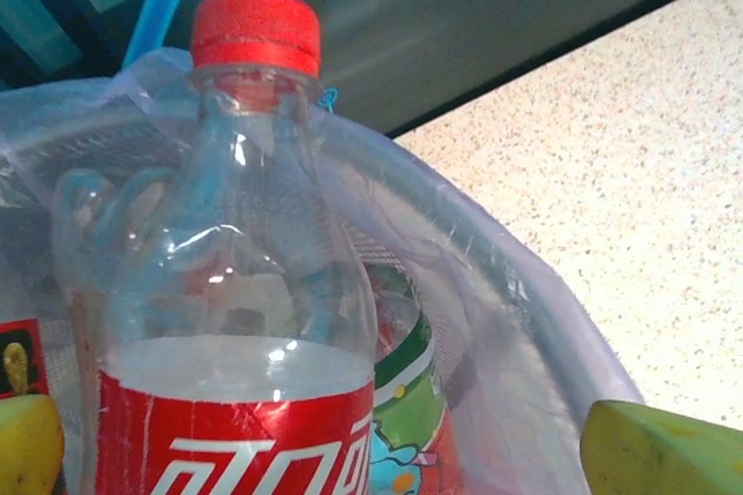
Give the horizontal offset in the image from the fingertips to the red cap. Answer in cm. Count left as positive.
1.7
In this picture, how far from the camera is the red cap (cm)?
11.6
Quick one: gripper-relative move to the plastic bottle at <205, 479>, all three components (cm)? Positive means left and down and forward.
[1.9, 0.4, -0.8]
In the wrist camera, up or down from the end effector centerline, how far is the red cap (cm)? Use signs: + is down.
-6.2
